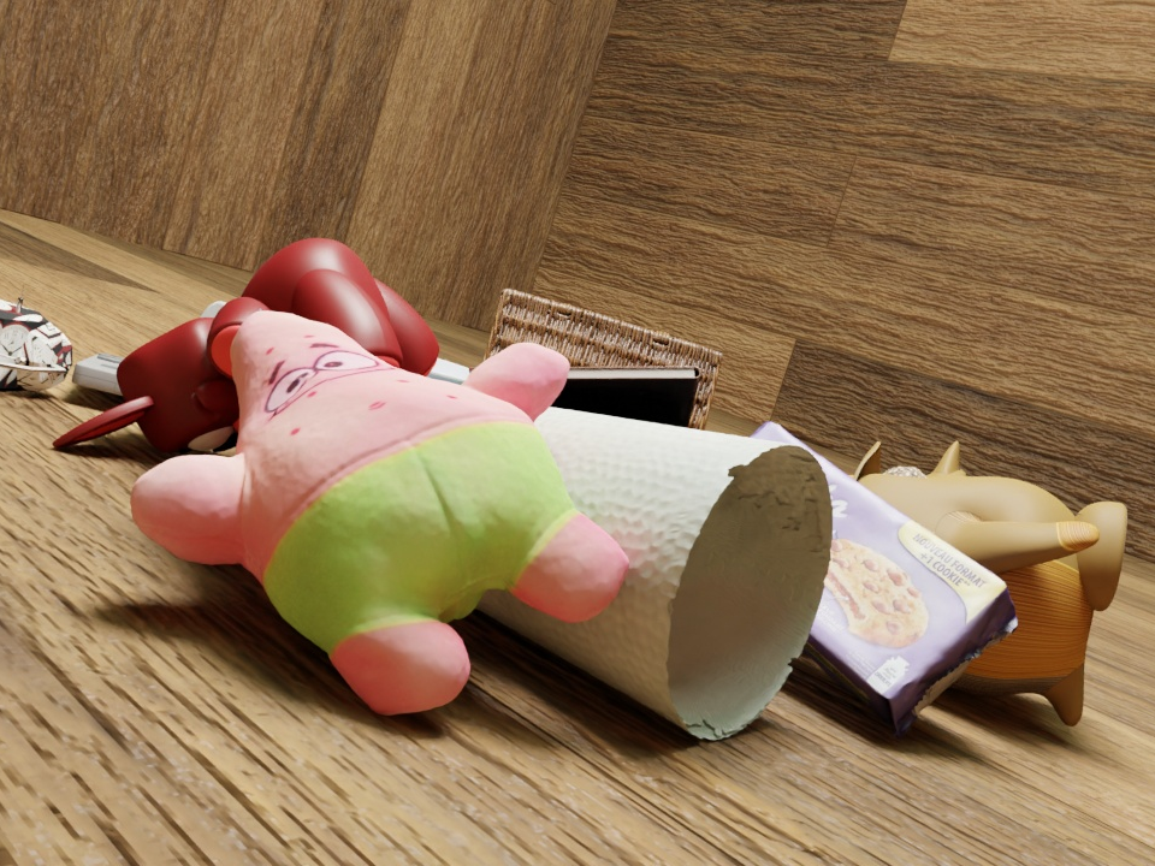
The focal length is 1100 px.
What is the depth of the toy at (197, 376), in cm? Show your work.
Edges: (53, 447), (419, 313)
True size ≈ 24.0 cm
Size in the image = √((419 - 53)² + (447 - 313)²) = 390 px
Distance = focal length · true size / size in the image = 1100 · 24.0 / 390 = 67.7 cm
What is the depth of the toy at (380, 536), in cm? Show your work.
Edges: (135, 524), (600, 527)
True size ≈ 19.7 cm
Size in the image = √((600 - 135)² + (527 - 524)²) = 465 px
Distance = focal length · true size / size in the image = 1100 · 19.7 / 465 = 46.6 cm
